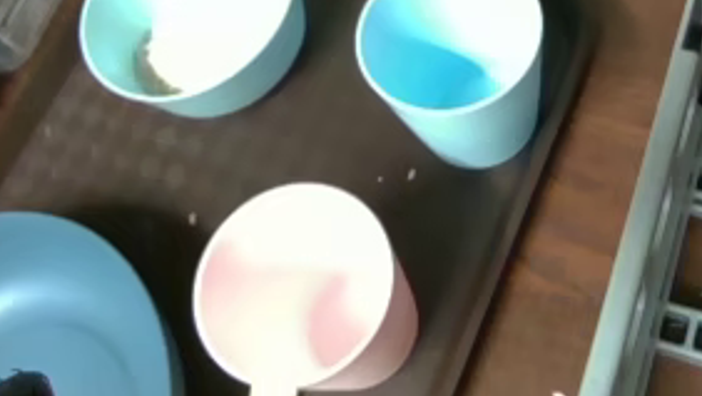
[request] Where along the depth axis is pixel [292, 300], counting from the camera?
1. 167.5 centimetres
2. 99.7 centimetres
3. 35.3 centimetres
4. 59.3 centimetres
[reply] 3. 35.3 centimetres
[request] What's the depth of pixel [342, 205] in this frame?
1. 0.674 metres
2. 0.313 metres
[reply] 2. 0.313 metres
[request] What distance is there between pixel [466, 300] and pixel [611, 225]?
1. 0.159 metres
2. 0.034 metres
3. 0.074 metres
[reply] 3. 0.074 metres
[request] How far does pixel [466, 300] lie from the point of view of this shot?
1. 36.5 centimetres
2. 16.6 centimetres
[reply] 1. 36.5 centimetres
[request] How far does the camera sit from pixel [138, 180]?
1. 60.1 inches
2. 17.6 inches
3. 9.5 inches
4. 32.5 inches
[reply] 2. 17.6 inches
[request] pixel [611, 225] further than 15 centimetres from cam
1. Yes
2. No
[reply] 1. Yes
